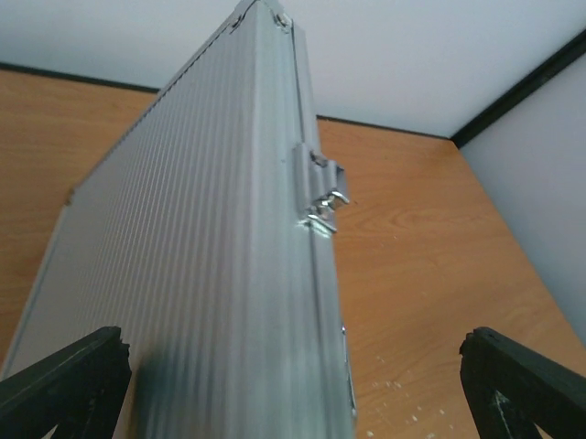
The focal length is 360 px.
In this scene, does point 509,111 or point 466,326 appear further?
point 509,111

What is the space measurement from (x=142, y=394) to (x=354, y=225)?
0.412 m

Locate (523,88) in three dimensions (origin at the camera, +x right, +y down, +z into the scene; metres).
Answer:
(0.474, -0.269, 0.720)

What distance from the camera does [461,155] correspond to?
0.785m

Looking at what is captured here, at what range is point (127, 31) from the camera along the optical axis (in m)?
0.365

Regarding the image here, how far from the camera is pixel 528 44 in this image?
0.609 m

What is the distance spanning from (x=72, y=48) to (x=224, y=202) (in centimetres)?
37.6

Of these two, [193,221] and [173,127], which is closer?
[193,221]

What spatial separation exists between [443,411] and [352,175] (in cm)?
32.5

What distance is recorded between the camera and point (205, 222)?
0.333 feet

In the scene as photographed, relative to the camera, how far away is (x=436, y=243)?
55.9cm

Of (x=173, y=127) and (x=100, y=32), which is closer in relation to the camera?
(x=173, y=127)

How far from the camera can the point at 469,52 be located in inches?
22.67

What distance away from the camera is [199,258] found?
97 mm

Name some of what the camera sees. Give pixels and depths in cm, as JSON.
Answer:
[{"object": "latch", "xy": [322, 197], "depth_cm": 9.5}]

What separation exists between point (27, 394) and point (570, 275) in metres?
0.860

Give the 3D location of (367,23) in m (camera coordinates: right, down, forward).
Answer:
(0.099, -0.253, 0.455)

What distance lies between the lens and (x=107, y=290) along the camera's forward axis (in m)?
0.140
